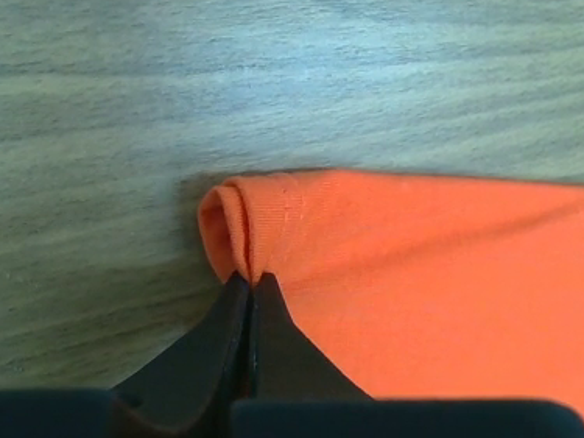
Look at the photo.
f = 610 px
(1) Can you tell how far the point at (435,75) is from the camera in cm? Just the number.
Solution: 17.3
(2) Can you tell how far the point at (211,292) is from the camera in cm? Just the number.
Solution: 15.8
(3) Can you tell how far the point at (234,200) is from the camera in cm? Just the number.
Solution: 14.6
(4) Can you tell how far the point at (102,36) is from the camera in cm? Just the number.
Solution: 13.3
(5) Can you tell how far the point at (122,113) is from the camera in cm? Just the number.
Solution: 13.8
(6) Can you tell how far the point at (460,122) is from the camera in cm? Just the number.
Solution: 18.0
